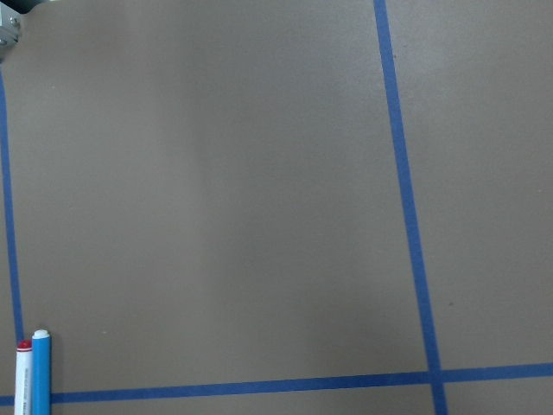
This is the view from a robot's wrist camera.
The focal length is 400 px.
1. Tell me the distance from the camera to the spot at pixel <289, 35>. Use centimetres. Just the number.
36.6
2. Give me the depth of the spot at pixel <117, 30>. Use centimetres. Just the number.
40.4
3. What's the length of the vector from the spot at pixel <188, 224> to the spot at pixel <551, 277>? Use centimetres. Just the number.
30.8
